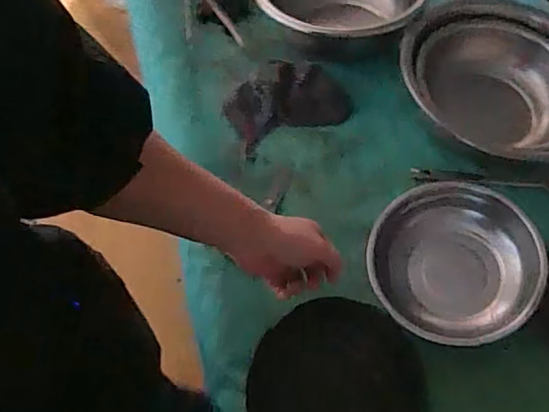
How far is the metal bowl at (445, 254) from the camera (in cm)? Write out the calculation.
Endpoints: (364, 262), (548, 262)
True size ≈ 25.1 cm
Apparent size = 548 − 364 = 184 px
Focal length ≈ 530 px
Depth = focal length × true size ÷ apparent size = 530 × 25.1 ÷ 184 = 72.3 cm
